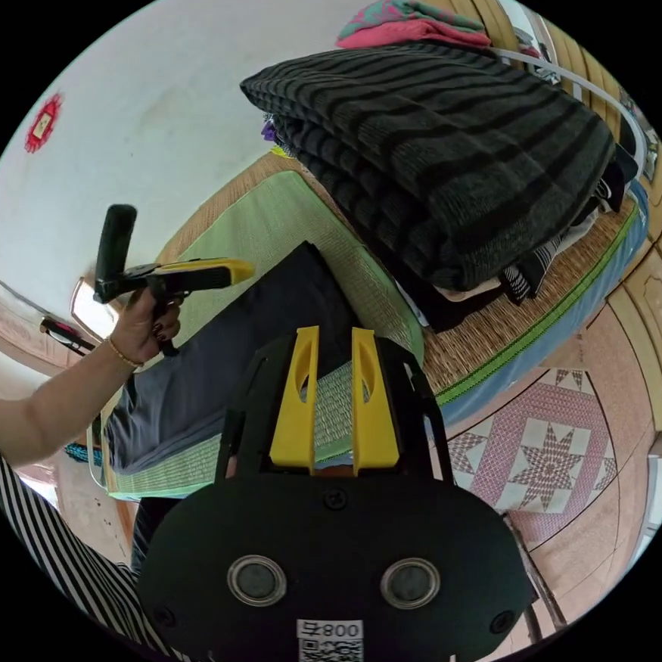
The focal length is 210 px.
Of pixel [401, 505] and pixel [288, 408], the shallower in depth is pixel [401, 505].
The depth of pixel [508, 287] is 5.3 inches.
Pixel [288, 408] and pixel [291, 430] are 0.4 inches apart.
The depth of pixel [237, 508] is 1.5 inches.
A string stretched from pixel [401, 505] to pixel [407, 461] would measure 0.7 inches.
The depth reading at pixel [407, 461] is 2.2 inches.
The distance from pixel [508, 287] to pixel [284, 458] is 7.5 inches.
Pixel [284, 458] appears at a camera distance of 2.3 inches.
